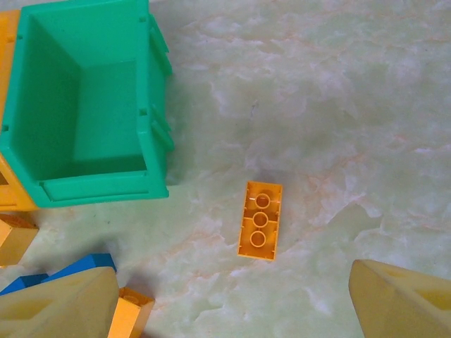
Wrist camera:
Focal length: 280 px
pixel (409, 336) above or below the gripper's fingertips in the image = below
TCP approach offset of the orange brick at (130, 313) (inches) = 3.1
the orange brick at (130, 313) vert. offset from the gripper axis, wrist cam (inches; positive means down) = +4.7
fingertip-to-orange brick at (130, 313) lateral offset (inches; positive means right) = -3.1
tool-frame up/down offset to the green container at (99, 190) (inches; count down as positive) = +1.7
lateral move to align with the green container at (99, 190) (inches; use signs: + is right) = -4.5
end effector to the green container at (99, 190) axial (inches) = 5.5
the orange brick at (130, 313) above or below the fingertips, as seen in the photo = below
